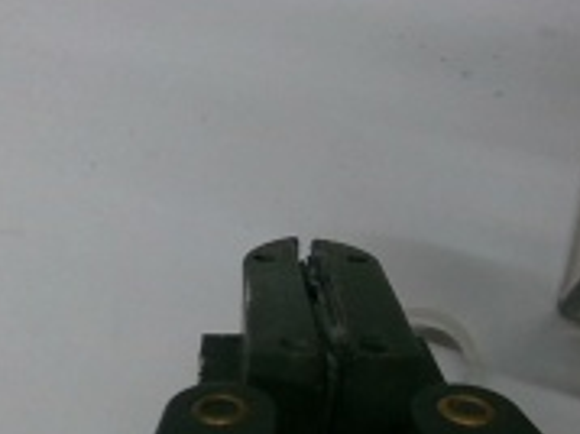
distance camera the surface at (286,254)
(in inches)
Estimated at 4.3 in.
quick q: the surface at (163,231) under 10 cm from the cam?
no
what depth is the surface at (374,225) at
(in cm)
About 13.8 cm.
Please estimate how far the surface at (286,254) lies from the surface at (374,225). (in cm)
Straight line: 3.3 cm.
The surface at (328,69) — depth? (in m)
Roughly 0.152 m from the viewpoint.
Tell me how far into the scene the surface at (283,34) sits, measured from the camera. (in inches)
Depth: 6.2 in.
